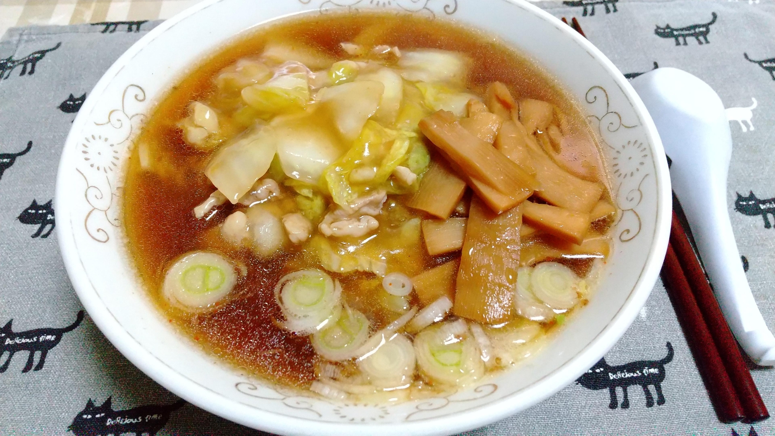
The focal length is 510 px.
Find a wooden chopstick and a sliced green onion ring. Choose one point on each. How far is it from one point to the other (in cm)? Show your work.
Wooden chopstick: at (707, 324), depth ~ 20.1 cm
Sliced green onion ring: at (198, 281), depth ~ 18.6 cm
Gap in the image plane ~ 19.5 cm
Depth gap = 20.1 - 18.6 = 1.5 cm
Straight-line distance = sqrt(gap in the image plane**2 + depth gap**2) = sqrt(19.5**2 + 1.5**2) = 19.6 cm
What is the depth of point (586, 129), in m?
0.222
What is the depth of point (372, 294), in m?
0.190
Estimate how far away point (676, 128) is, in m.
0.244
